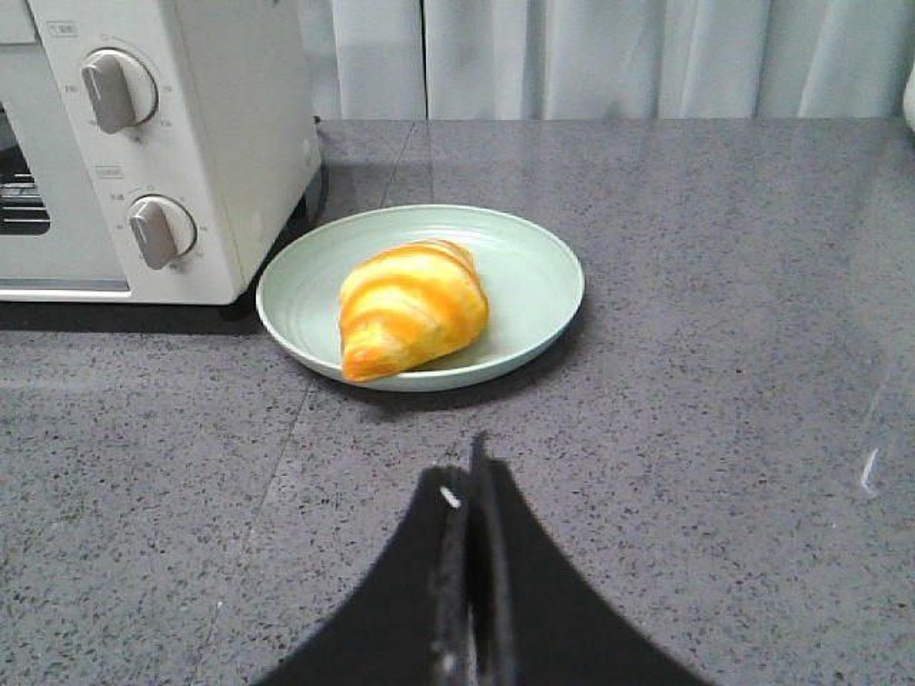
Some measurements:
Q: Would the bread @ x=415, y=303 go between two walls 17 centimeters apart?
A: yes
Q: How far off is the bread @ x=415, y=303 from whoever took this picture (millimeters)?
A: Estimated at 353 millimeters.
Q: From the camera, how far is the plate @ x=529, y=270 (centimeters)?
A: Somewhere near 46 centimeters.
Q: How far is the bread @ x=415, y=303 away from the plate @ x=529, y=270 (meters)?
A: Somewhere around 0.13 meters.
